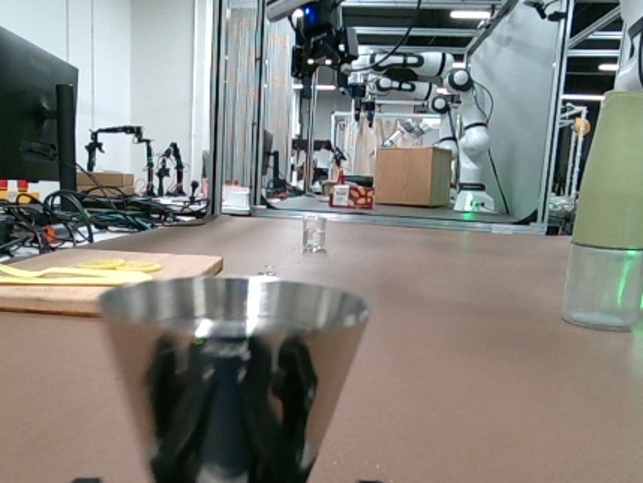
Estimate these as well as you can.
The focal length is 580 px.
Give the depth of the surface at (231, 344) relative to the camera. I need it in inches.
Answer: 3.5 in
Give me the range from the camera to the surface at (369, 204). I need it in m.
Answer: 2.938 m
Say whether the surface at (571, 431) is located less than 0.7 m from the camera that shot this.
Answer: Yes
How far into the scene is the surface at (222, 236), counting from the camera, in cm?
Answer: 129.8 cm
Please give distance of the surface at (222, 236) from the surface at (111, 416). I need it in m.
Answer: 0.997 m
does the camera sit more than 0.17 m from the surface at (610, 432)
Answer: Yes
